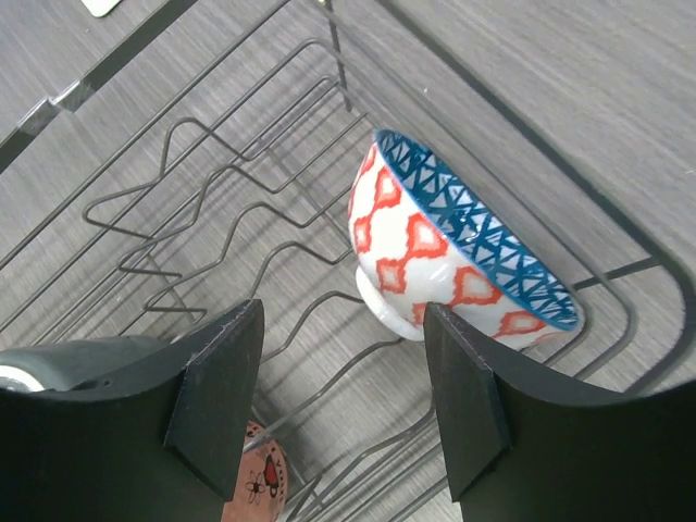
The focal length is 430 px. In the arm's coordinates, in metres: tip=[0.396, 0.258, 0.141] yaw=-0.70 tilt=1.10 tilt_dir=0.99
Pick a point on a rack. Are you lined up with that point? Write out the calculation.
Rack: pixel (218, 219)
Going straight down, the gripper lands at: (387, 329)
Offset right in the image: about -0.121 m
Offset up in the image: about 0.078 m
Image right, in the arm's axes = (cos(yaw), sin(yaw)) = (cos(-0.70), sin(-0.70)) = (0.765, -0.644)
Image up, in the arm's axes = (-sin(yaw), cos(yaw)) = (0.644, 0.765)
Move = offset right * image right + offset up * image up = -0.121 * (0.765, -0.644) + 0.078 * (0.644, 0.765) = (-0.042, 0.138) m
Goal = tip + move = (0.396, 0.258) + (-0.042, 0.138) = (0.354, 0.396) m
Length of the move = sqrt((-0.042)^2 + 0.138^2) = 0.144 m
Lined up (within 0.02 m)? 0.144 >= 0.02, so no
